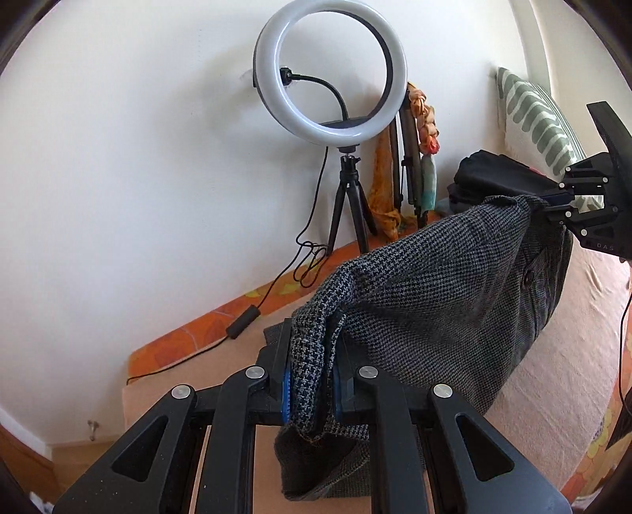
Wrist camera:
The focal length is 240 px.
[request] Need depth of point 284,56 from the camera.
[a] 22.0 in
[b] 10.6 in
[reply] b
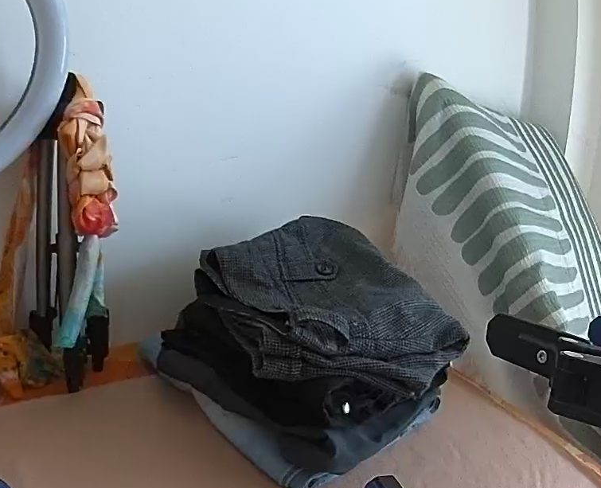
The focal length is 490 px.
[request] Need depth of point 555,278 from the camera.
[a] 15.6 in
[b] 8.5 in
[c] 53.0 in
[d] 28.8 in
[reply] d
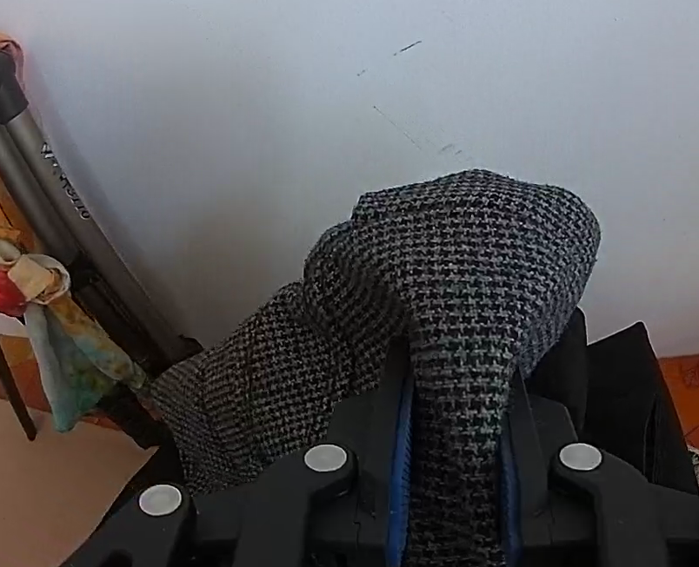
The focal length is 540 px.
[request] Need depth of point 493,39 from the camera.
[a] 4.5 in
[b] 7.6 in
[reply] b
